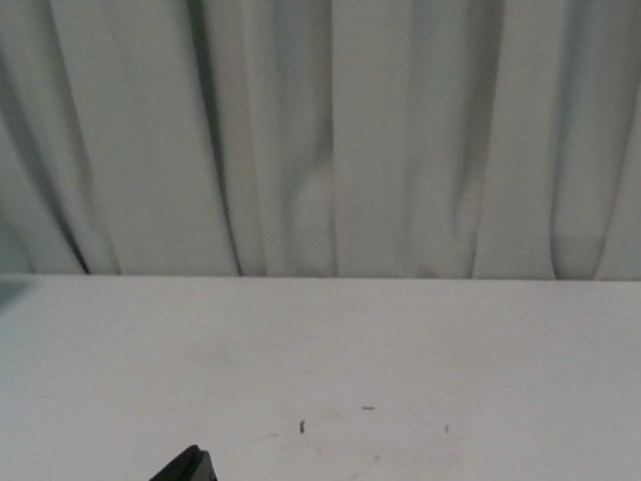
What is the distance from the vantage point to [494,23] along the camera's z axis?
0.566 meters

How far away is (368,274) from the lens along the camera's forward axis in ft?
2.220

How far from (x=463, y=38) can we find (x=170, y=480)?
0.541 meters

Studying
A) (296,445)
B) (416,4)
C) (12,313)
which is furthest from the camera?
(12,313)

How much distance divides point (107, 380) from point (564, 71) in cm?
48.4

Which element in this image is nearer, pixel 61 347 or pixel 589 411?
pixel 589 411

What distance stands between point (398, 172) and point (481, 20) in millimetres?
149

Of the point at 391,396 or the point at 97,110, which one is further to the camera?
the point at 97,110

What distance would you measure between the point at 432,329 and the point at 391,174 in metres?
0.150

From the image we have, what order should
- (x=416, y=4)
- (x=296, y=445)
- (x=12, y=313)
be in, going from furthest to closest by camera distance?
1. (x=12, y=313)
2. (x=416, y=4)
3. (x=296, y=445)

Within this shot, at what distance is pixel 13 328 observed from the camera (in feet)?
2.143

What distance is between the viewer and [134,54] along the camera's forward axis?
0.606 metres

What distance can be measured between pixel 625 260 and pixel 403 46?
307 mm

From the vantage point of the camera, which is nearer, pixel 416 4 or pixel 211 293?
pixel 416 4

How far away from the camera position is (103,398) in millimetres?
548

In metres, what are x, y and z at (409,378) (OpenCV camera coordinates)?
(0.076, 0.117, 0.541)

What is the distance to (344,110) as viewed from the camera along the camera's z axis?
0.592 meters

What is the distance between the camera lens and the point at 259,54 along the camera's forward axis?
1.906ft

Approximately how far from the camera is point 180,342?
0.611 meters

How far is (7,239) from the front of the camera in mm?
716

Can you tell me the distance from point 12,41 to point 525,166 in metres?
0.473

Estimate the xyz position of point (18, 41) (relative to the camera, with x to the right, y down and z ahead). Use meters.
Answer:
(-0.263, -0.173, 0.624)

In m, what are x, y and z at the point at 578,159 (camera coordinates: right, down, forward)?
(0.241, -0.076, 0.596)
